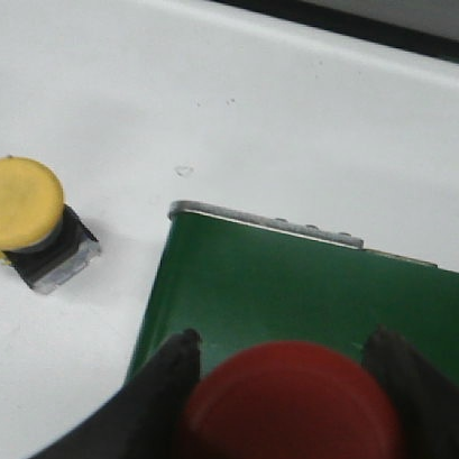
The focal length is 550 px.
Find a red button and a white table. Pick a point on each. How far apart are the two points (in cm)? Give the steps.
Red button: pixel (291, 443), depth ≈ 9.2 cm
White table: pixel (369, 135), depth ≈ 32.4 cm
Gap across the image ≈ 11.0 cm
Depth gap = 32.4 - 9.2 = 23.2 cm
Distance = sqrt(gap across the image^2 + depth gap^2) = sqrt(11.0^2 + 23.2^2) = 25.7 cm
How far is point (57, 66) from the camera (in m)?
0.31
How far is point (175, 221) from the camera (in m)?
0.22
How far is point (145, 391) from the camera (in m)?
0.10
